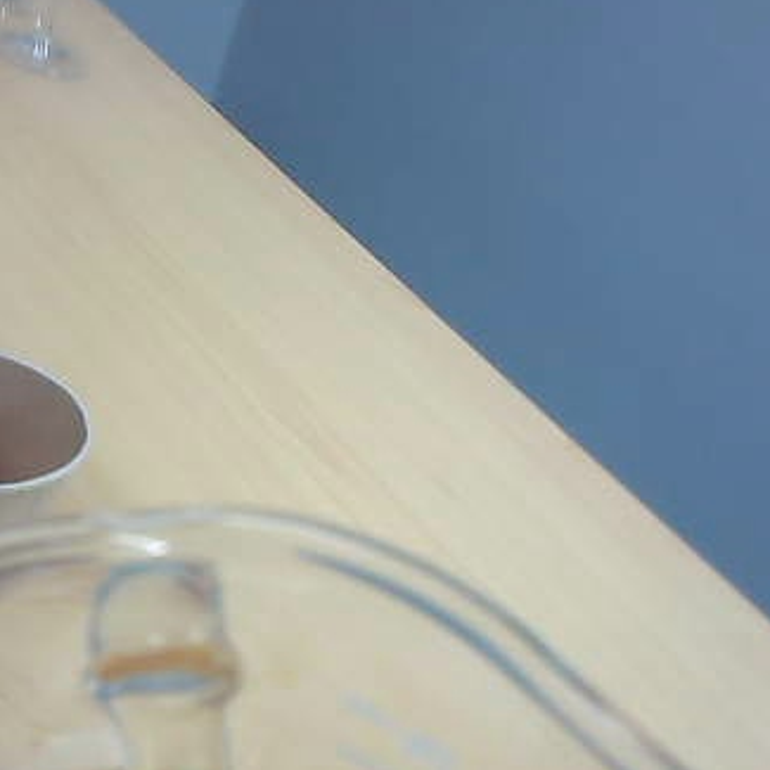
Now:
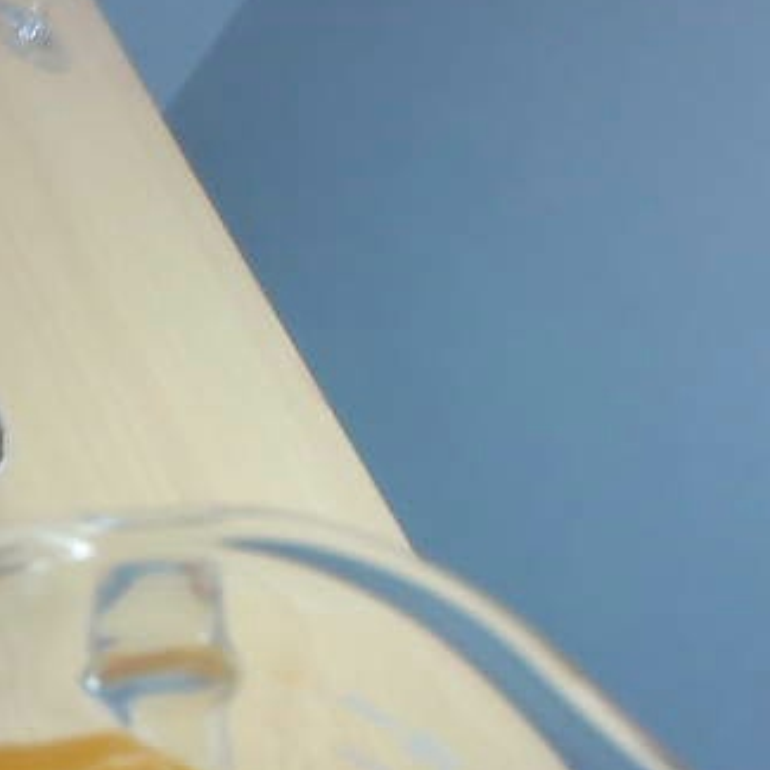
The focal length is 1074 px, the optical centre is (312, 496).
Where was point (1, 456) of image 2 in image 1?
[85, 437]
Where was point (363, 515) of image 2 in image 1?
[487, 399]
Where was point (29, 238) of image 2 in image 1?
[89, 239]
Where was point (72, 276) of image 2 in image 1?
[138, 261]
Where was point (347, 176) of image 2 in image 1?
[405, 82]
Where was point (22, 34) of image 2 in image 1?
[36, 54]
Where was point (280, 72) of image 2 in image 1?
[310, 4]
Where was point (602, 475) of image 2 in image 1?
[756, 290]
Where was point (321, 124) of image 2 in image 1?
[364, 40]
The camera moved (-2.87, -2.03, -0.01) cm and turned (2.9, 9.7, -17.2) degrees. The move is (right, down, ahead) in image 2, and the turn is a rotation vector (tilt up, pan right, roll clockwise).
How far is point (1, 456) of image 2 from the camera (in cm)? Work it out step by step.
Same point in image 1: (85, 437)
Lens distortion: small
With the camera's turn undone = (85, 437) rotated by (-2.9, -9.7, 17.2) degrees = (-89, 394)
Parallax in x = -89 - 1 = -90 px
Pixels from centre = -89 - 312 = -401 px
Depth = (focal length * move right - pixels from centre * move ahead) / parallax = (1074 * (-2.87) - (-401) * (-0.01)) / (-90) = (-3082.38 - 4.01) / (-90) = -3086.39 / (-90) = 34.3 cm
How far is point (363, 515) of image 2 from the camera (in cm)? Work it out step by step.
Same point in image 1: (487, 399)
Lens distortion: small
With the camera's turn undone = (487, 399) rotated by (-2.9, -9.7, 17.2) degrees = (318, 482)
Parallax in x = 318 - 363 = -45 px
Pixels from centre = 318 - 312 = 6 px
Depth = (focal length * move right - pixels from centre * move ahead) / parallax = (1074 * (-2.87) - 6 * (-0.01)) / (-45) = (-3082.38 - (-0.06)) / (-45) = -3082.32 / (-45) = 68.5 cm
